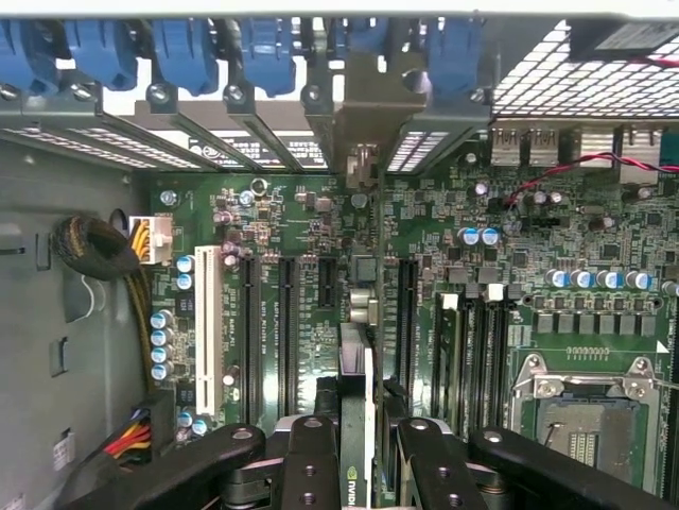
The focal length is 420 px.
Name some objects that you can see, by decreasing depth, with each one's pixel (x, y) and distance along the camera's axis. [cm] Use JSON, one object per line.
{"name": "green motherboard", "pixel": [541, 317], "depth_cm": 21.1}
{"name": "multicolored power cable", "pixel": [138, 436], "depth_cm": 19.7}
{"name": "multicolored power cable", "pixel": [610, 156], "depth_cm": 17.6}
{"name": "black cable bundle", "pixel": [91, 247], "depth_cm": 16.2}
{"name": "blue plastic clip", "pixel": [363, 37], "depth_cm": 9.6}
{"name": "blue plastic clip", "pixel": [27, 58], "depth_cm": 9.5}
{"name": "blue plastic clip", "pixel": [268, 64], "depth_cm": 9.4}
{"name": "blue plastic clip", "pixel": [103, 50], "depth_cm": 9.4}
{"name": "blue plastic clip", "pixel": [185, 50], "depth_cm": 9.2}
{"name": "blue plastic clip", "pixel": [453, 52], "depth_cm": 9.1}

